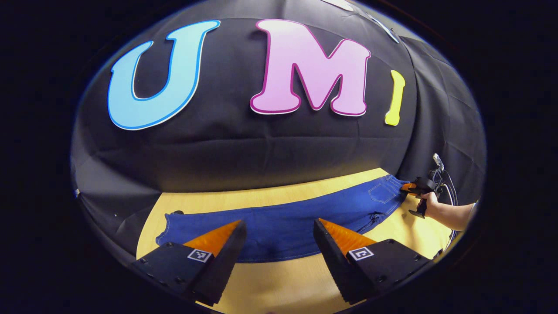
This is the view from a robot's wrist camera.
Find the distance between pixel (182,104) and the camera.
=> 21.7 cm, roughly.
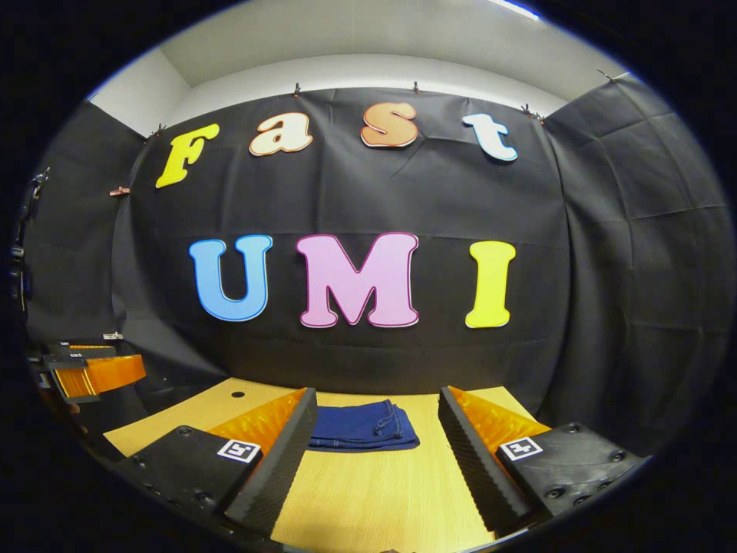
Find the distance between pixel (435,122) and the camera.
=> 63.7 cm, roughly.
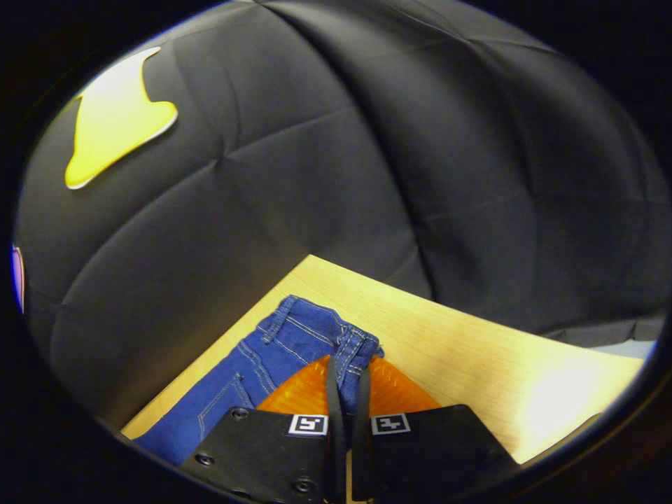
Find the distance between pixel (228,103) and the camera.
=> 19.7 cm, roughly.
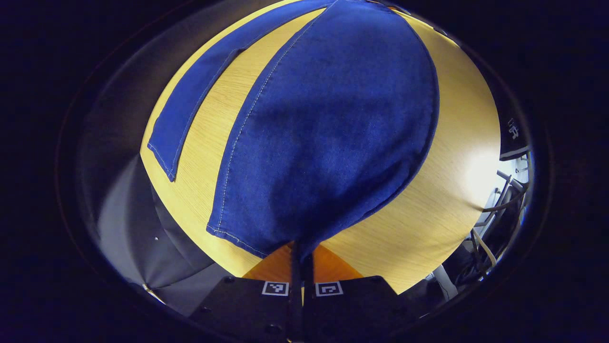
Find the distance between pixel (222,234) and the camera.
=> 17.2 cm, roughly.
